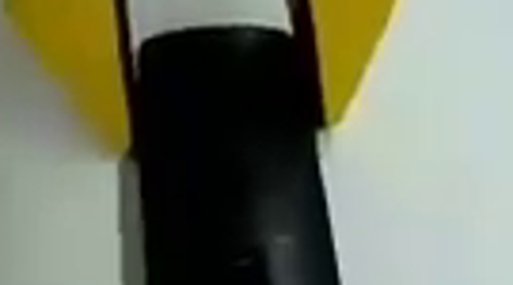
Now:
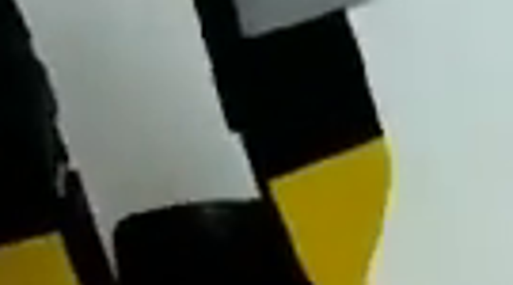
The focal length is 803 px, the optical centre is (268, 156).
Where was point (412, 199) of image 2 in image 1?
[408, 46]
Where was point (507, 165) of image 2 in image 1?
[494, 32]
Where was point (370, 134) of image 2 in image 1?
out of view
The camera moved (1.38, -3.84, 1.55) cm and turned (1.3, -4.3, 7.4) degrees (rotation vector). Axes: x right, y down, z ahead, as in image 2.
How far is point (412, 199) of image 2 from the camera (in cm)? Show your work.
Match in image 1: (408, 46)
Lens distortion: small
Corrected for the turn = (408, 46) rotated by (-1.3, 4.3, -7.4) degrees = (456, 42)
Disparity in y = 42 - 199 = -157 px
Pixels from centre = 42 - 156 = -114 px
Depth = (focal length * move down - pixels from centre * move ahead) / disparity = (803 * (-3.84) - (-114) * 1.55) / (-157) = (-3083.52 - (-176.7)) / (-157) = -2906.82 / (-157) = 18.5 cm
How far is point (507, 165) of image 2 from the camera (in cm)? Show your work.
Match in image 1: (494, 32)
Lens distortion: too large to triangulate
Estimated depth ≈ 18.3 cm
